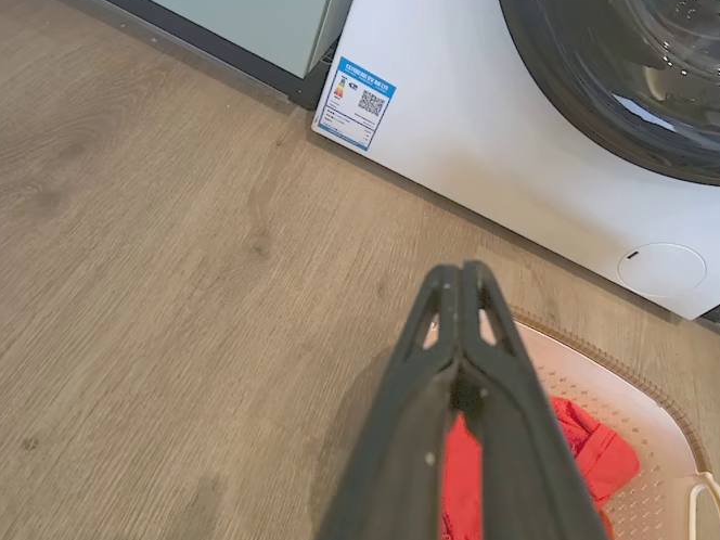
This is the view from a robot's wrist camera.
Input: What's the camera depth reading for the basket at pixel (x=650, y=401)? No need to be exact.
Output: Approximately 46 cm.
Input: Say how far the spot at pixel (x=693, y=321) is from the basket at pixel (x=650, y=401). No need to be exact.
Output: The distance is about 38 cm.
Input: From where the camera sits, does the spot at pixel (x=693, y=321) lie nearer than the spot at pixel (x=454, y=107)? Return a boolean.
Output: False
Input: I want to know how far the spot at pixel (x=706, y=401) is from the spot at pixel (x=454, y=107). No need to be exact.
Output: approx 54 cm
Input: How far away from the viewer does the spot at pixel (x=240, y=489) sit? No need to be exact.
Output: That's 48 cm.
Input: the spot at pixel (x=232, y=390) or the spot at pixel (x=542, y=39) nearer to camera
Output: I'd say the spot at pixel (x=542, y=39).
